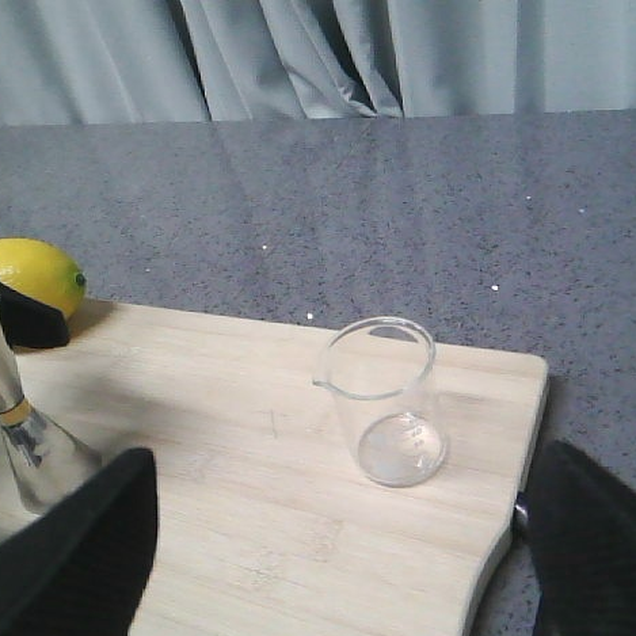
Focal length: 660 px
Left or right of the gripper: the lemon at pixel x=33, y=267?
Left.

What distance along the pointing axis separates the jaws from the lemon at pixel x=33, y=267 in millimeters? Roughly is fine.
About 293 mm.

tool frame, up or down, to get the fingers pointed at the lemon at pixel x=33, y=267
Down.

